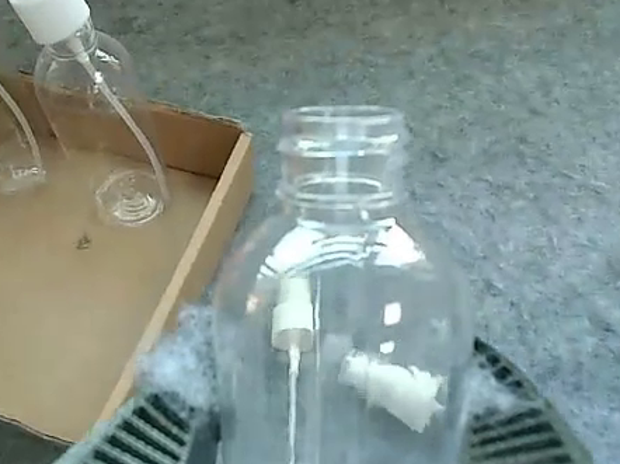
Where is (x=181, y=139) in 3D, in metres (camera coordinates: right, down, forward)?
(-0.062, -0.045, 0.306)

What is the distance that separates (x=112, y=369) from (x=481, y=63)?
0.262m

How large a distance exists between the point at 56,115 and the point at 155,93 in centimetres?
11.6

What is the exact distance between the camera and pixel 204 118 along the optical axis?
293 millimetres

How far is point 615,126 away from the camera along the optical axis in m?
0.347

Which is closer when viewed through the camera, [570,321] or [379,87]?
[570,321]

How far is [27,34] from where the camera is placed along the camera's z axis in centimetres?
38.5

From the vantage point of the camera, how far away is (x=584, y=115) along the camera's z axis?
0.352m

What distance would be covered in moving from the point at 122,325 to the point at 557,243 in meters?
0.205

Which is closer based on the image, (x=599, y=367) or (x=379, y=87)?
(x=599, y=367)

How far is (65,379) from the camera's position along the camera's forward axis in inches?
10.27

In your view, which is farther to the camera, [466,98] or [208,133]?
[466,98]

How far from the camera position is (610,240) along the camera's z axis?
1.009ft

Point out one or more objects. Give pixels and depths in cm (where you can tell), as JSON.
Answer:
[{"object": "box", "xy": [201, 246], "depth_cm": 25.3}, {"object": "open-necked bottle", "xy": [338, 334]}]

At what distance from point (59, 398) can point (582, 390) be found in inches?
8.51

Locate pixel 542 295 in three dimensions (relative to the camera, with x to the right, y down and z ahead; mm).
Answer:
(104, 28, 291)

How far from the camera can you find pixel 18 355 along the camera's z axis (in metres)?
0.266

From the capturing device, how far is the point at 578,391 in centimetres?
26.5
